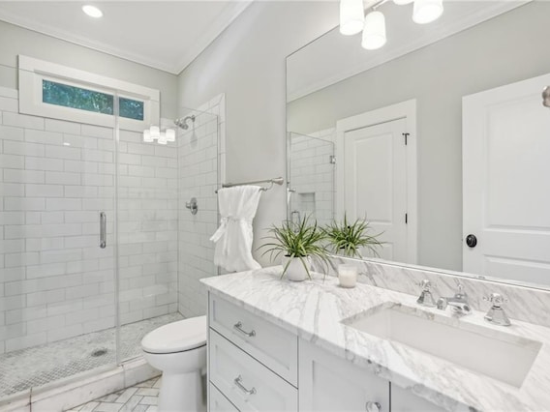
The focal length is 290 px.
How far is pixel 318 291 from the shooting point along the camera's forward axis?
119 centimetres

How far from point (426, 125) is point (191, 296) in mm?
2145

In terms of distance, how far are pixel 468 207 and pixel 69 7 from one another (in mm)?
2820

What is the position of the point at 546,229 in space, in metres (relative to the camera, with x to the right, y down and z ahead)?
(0.79, 0.07, 0.86)

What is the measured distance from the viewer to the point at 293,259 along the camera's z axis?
1344 mm

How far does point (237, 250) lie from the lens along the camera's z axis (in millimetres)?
1847

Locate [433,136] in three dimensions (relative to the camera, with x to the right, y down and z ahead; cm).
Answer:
(59, -26, 110)

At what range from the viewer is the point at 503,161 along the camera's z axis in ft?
3.05

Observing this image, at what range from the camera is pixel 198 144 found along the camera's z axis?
248cm

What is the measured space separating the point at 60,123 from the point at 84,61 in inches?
25.2

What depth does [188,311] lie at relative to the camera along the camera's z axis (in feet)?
8.07

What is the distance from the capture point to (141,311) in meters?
2.38

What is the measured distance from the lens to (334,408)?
75 cm

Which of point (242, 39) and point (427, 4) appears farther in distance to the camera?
point (242, 39)

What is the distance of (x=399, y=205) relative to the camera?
1.22m

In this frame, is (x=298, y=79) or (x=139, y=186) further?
(x=139, y=186)

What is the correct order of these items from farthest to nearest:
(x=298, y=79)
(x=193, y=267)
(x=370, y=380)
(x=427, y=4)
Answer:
(x=193, y=267)
(x=298, y=79)
(x=427, y=4)
(x=370, y=380)

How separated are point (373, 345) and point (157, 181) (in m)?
2.18

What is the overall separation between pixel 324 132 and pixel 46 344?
2.51 m

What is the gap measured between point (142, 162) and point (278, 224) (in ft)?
4.30

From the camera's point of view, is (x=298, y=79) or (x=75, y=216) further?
(x=75, y=216)

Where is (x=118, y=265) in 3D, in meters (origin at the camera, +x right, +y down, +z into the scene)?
(-1.21, 0.46, 2.27)

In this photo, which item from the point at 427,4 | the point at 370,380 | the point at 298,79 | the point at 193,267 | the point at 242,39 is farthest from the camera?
the point at 193,267
